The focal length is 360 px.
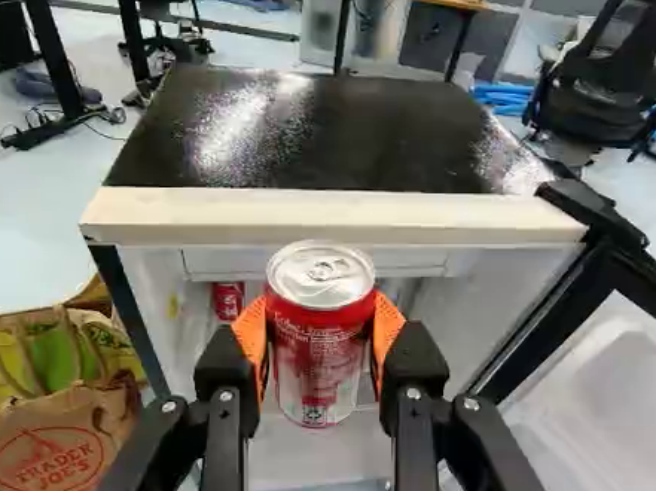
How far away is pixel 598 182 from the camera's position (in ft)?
7.314

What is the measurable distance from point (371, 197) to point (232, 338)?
20.9 cm

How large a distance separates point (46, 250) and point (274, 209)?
136.4 cm

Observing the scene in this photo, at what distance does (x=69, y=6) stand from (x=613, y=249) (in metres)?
5.517

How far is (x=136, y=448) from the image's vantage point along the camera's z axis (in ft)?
0.344

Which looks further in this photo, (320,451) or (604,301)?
(320,451)

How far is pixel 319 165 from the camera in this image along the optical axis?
36.2cm

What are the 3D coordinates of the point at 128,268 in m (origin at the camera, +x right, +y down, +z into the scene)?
(-0.166, 0.019, 0.289)

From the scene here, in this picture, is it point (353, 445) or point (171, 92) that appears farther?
point (353, 445)

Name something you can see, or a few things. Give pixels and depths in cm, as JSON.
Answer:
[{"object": "red drink can", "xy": [320, 377], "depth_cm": 17.5}, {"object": "fridge", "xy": [332, 217], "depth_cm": 29.6}]

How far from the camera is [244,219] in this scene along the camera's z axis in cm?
28.1

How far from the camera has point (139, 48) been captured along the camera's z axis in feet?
6.969

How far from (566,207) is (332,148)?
0.240 metres

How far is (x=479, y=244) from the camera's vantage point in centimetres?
32.2

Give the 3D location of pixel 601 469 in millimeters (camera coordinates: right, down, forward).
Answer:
(250, 205, 324)

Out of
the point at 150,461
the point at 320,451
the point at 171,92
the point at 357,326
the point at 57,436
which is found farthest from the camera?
the point at 320,451

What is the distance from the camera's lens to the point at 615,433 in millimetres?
317

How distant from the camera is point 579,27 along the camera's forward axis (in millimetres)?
2204
